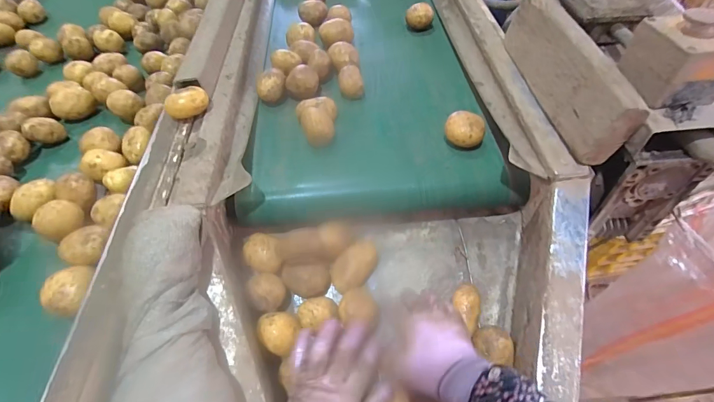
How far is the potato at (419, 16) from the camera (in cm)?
73.3
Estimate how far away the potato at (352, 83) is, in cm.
61.0
